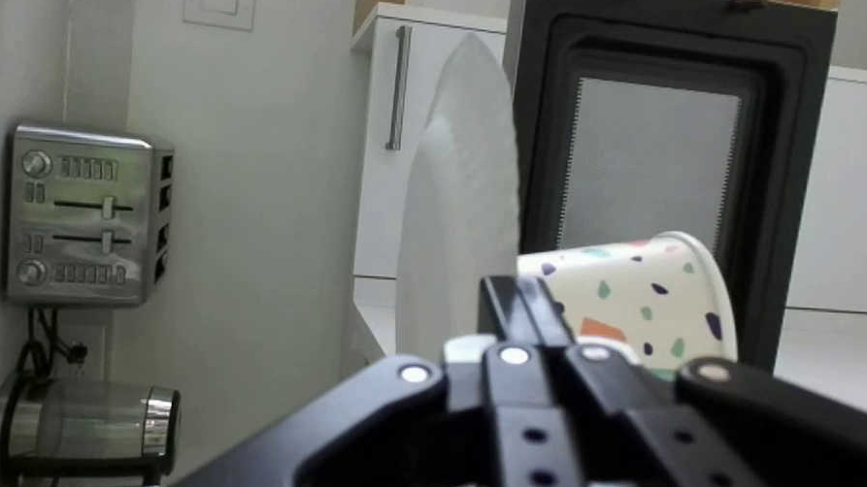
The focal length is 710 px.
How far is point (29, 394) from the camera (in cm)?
104.1
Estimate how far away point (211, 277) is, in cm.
130.2
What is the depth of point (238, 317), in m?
1.317
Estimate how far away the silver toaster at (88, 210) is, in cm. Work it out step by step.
Real span ≈ 24.2 cm
Edges: (83, 306), (93, 131)
Span in pixels = √((93 − 83)² + (306 − 131)²) = 175 px
Distance from the camera = focal length × real span / span in pixels = 710 × 24.2 / 175 = 98.2 cm
